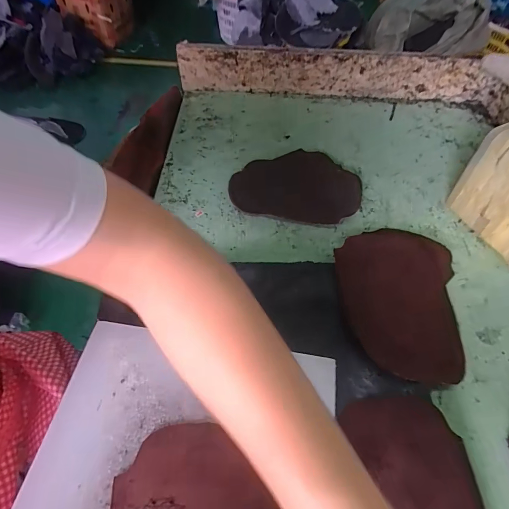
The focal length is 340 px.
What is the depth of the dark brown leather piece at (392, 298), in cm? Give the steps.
Endpoints: (402, 230), (402, 378)
True span ≈ 15.0 cm
Apparent span = 378 - 230 = 148 px
Depth = focal length · true span / apparent span = 340 · 15.0 / 148 = 34.5 cm
